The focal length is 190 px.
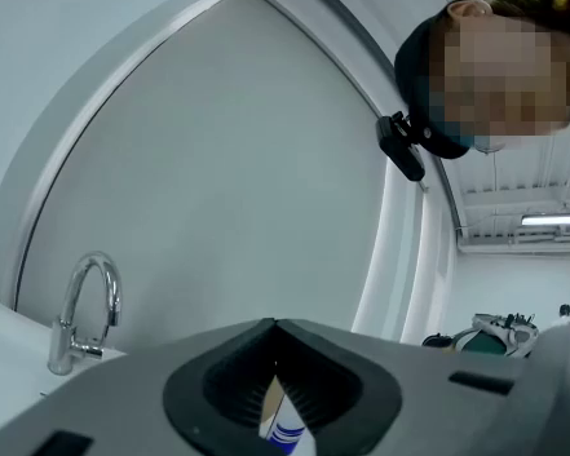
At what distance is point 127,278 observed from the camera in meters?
0.464

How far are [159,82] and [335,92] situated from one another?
1.019m

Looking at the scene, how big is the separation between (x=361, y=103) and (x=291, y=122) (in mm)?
824

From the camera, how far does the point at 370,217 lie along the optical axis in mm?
1273

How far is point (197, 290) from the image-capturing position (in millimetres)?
594

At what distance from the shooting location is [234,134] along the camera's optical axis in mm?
679

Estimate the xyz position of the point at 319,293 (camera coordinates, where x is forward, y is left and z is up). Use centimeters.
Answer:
(95.5, -17.8, -33.5)

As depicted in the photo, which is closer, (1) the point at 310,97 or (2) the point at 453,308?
(1) the point at 310,97

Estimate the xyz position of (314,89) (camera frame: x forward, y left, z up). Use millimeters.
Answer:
(966, -173, 783)

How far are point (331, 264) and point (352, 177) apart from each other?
542 millimetres

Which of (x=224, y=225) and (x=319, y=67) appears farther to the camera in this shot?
(x=319, y=67)

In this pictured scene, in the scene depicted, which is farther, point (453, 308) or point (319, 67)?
point (453, 308)

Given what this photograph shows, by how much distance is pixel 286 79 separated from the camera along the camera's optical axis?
84.1 centimetres

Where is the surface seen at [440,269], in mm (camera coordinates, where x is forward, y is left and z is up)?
(2348, -2206, -583)

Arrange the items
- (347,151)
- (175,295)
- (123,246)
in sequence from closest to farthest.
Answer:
(123,246) → (175,295) → (347,151)

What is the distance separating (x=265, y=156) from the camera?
76.3 cm

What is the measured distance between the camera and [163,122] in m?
0.522

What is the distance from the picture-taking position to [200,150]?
0.604m

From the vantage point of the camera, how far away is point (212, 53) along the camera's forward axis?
1.992ft

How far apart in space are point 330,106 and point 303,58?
0.327 meters

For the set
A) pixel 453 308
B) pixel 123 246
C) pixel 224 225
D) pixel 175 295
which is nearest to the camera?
pixel 123 246

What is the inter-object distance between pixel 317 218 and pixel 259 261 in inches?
14.61

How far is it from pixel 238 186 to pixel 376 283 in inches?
41.59
